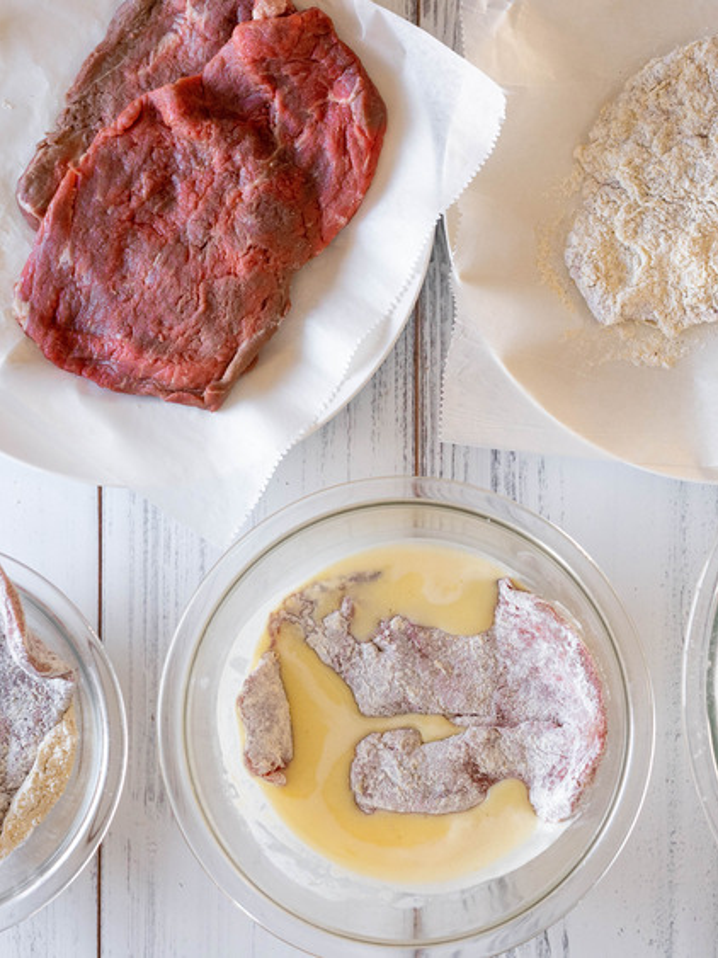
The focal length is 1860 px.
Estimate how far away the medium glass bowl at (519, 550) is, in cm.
71.6
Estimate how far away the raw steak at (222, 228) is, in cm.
71.4
